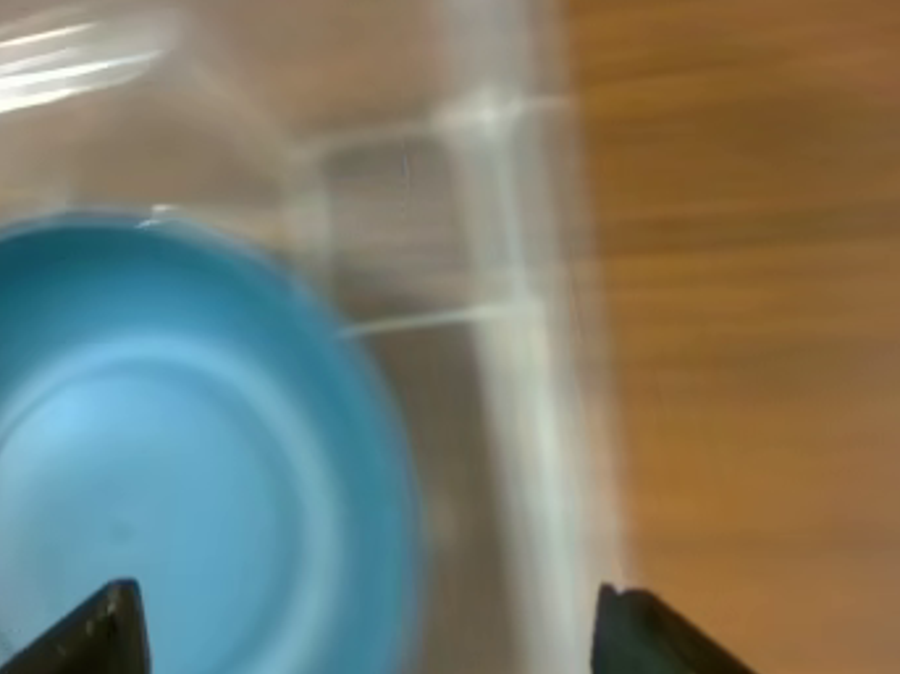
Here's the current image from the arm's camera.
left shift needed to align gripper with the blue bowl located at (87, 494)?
yes
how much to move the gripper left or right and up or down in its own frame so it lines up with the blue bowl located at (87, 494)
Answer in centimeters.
left: 11, down: 12
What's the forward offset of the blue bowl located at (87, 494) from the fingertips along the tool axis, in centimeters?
18
